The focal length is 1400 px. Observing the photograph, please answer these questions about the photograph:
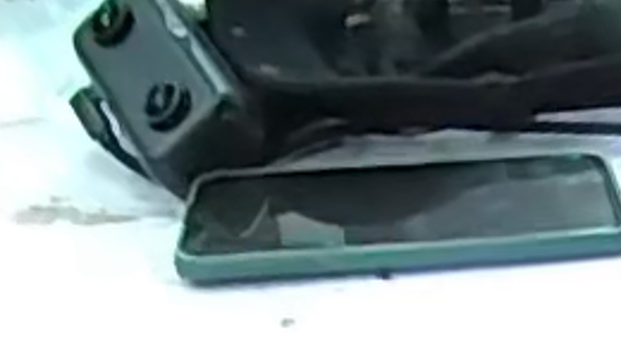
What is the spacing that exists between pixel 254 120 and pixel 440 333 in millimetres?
131

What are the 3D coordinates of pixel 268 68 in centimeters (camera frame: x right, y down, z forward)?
(-1.7, -4.3, 57.8)

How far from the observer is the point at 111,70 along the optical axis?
0.582 metres

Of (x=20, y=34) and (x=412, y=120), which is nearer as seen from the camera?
(x=412, y=120)

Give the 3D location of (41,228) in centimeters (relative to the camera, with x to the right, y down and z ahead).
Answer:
(-10.4, 2.1, 55.7)

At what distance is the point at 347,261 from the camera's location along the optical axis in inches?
19.02

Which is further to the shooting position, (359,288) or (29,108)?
(29,108)

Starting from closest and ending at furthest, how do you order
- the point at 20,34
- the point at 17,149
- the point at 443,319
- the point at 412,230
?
the point at 443,319
the point at 412,230
the point at 17,149
the point at 20,34

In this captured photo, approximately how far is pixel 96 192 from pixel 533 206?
0.605ft

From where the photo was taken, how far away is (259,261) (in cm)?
48.5

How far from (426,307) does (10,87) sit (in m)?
0.279

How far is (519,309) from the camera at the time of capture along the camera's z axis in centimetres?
47.7

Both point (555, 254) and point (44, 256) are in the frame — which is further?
point (44, 256)

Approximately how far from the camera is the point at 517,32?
0.587 m

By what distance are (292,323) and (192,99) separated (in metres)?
0.120

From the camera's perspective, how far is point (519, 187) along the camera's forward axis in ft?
1.683

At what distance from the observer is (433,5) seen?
2.218 feet

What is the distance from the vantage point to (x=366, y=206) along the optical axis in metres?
0.548

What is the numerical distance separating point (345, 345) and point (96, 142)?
170 mm

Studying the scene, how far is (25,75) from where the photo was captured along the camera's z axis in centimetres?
68.5

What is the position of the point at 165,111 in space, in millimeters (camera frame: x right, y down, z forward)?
(-55, -24, 547)

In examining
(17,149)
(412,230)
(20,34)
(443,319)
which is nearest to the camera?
(443,319)

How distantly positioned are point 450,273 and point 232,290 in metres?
0.075
